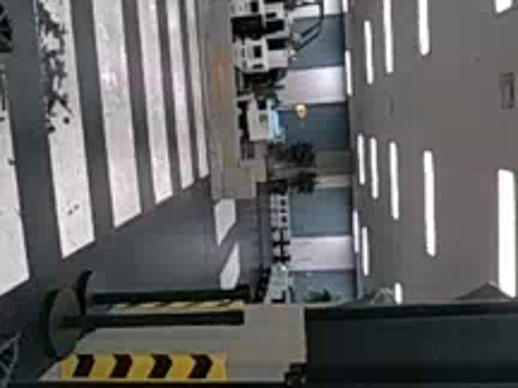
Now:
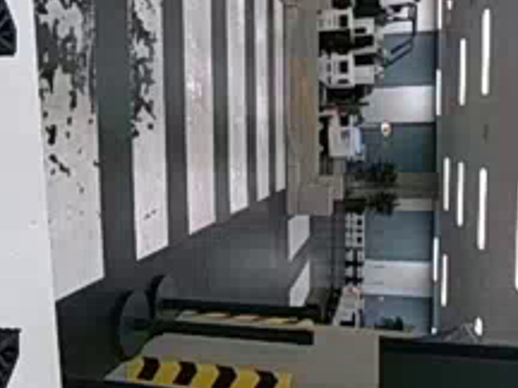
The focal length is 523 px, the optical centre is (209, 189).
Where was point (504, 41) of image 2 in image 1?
[404, 22]
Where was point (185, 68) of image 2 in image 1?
[99, 59]
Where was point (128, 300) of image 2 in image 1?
[56, 299]
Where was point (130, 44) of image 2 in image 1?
[39, 37]
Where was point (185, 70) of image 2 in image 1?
[99, 61]
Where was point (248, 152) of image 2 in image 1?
[169, 140]
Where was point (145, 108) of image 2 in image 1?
[59, 102]
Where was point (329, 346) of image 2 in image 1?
[259, 323]
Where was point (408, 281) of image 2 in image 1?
[333, 255]
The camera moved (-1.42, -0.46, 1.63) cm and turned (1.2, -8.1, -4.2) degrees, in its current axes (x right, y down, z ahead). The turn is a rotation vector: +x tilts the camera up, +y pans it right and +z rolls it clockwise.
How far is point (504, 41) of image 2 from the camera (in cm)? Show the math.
In image 1: (404, 22)
Lens distortion: small
Without the rotation = (404, 22) rotated by (-1.2, 8.1, 4.2) degrees = (504, 41)
Disparity in x = 504 − 504 = 0 px, too small to triangulate
Estimated depth ≈ 658.2 cm
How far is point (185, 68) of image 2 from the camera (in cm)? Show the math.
In image 1: (99, 59)
Lens distortion: small
Without the rotation = (99, 59) rotated by (-1.2, 8.1, 4.2) degrees = (184, 68)
Disparity in x = 184 − 185 = -1 px, too small to triangulate
Estimated depth ≈ 325.0 cm
